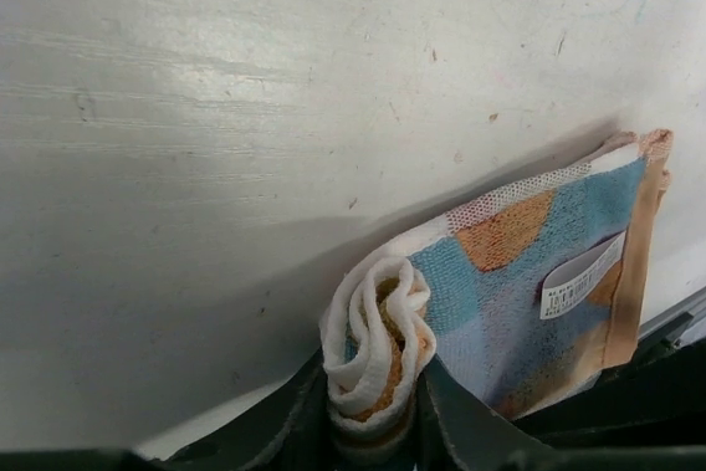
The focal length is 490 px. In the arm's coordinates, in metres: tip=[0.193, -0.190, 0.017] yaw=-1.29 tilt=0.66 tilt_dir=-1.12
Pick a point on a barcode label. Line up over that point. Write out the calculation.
Barcode label: pixel (559, 297)
Spot straight below the gripper: (359, 324)
Error right in the picture ≈ 0.078 m
Error up in the picture ≈ -0.019 m, after correcting for the viewing angle (in raw pixels, the point is above the landing spot)
Picture right, in the arm's axes = (cos(yaw), sin(yaw)) = (cos(-1.29), sin(-1.29)) = (0.277, -0.961)
Picture up, in the arm's axes = (-sin(yaw), cos(yaw)) = (0.961, 0.277)
Move = error right × picture right + error up × picture up = 0.078 × (0.277, -0.961) + (-0.019) × (0.961, 0.277) = (0.003, -0.080) m
Goal = tip + move = (0.193, -0.190) + (0.003, -0.080) = (0.196, -0.270) m
Length of the move = √(0.003² + (-0.080)²) = 0.080 m
Lined up before moving (within 0.02 m)? 0.080 ≥ 0.02, so no
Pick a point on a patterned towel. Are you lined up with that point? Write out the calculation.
Patterned towel: pixel (517, 286)
Spot straight below the gripper: (359, 324)
Error right in the picture ≈ 0.053 m
Error up in the picture ≈ -0.001 m
Picture right, in the arm's axes = (cos(yaw), sin(yaw)) = (cos(-1.29), sin(-1.29)) = (0.277, -0.961)
Picture up, in the arm's axes = (-sin(yaw), cos(yaw)) = (0.961, 0.277)
Move = error right × picture right + error up × picture up = 0.053 × (0.277, -0.961) + (-0.001) × (0.961, 0.277) = (0.014, -0.051) m
Goal = tip + move = (0.193, -0.190) + (0.014, -0.051) = (0.207, -0.241) m
Length of the move = √(0.014² + (-0.051)²) = 0.053 m
Lined up (within 0.02 m)? 0.053 ≥ 0.02, so no
